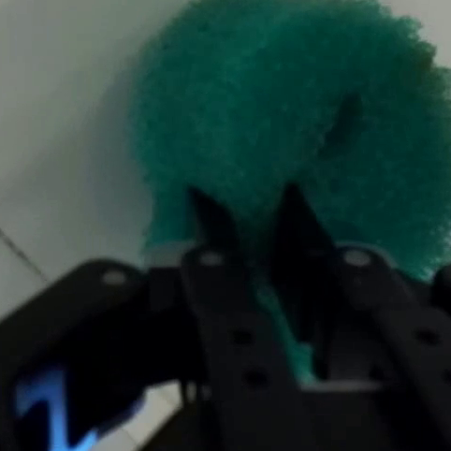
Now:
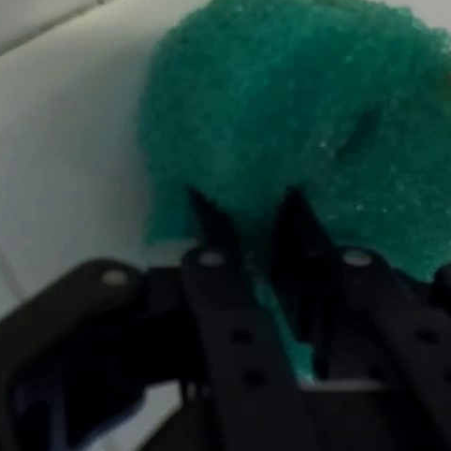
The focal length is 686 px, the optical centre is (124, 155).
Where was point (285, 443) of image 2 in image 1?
on the gripper
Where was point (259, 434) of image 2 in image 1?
on the gripper
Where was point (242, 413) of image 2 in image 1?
on the gripper
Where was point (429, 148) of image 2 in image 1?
moved
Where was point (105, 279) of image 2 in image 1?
on the gripper
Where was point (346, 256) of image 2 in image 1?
on the gripper
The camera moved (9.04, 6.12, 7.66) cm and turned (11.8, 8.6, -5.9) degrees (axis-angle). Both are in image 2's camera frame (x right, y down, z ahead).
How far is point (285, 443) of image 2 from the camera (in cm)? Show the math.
In image 1: it moves with the camera, so can't triangulate
Depth ≈ 7.5 cm
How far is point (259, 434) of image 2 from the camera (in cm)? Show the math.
In image 1: it moves with the camera, so can't triangulate
Depth ≈ 7.6 cm
